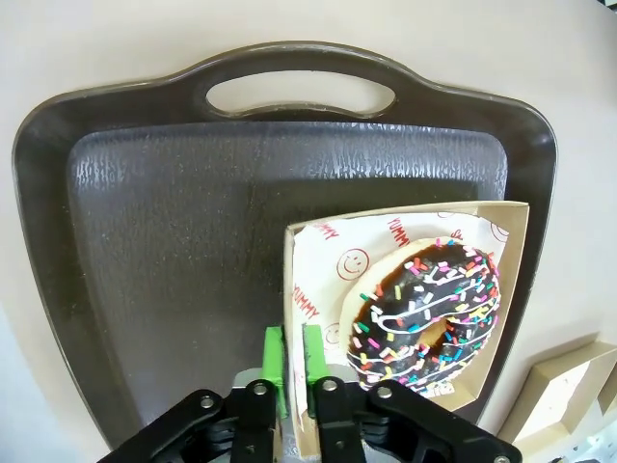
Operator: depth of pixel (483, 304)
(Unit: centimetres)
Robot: 16.8cm.
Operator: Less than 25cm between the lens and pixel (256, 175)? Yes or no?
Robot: Yes.
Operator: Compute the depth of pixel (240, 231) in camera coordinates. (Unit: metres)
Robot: 0.178m.
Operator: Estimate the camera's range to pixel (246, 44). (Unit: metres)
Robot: 0.147m.
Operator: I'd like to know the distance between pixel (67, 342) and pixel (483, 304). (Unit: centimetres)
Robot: 23.7cm.
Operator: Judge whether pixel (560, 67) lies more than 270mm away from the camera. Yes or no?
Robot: No.
